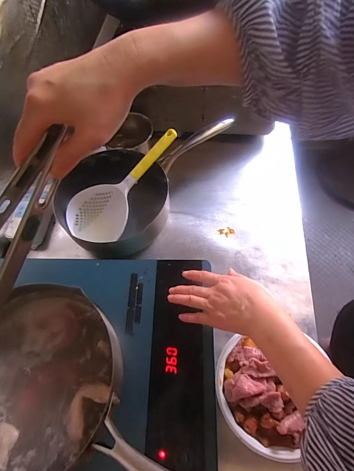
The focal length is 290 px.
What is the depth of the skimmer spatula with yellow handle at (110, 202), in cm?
59.4
